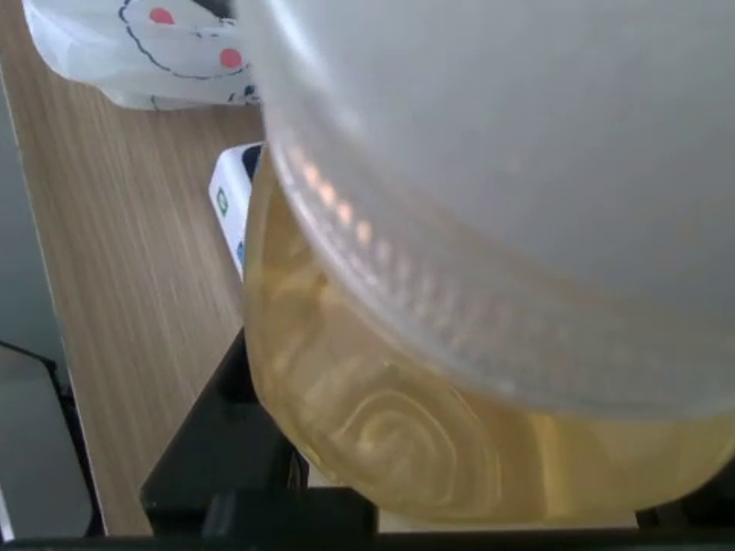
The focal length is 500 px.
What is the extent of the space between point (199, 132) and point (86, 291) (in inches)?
5.97

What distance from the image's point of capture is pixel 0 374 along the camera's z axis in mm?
847

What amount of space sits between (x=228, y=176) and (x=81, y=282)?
0.356ft

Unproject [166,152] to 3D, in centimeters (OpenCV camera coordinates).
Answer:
(-14.7, -9.1, 37.7)

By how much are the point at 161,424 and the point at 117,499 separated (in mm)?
43

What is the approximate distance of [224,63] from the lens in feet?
1.111

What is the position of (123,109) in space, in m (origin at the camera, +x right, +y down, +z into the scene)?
(-0.178, -0.122, 0.379)

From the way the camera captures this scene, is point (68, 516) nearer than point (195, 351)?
No

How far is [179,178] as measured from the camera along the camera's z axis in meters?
0.372

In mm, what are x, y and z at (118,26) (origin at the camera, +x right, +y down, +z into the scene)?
(-144, -145, 300)

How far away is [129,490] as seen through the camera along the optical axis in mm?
275

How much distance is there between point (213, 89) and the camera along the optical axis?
1.188 ft

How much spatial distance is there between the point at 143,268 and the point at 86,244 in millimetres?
36

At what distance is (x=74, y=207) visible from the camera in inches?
13.15

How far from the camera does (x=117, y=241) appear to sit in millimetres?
335

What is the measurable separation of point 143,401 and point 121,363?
0.026 metres

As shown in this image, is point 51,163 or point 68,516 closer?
point 51,163

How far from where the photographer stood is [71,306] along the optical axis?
30.7cm

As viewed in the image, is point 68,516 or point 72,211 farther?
point 68,516

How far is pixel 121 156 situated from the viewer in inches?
14.26

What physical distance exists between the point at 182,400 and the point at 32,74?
0.829ft
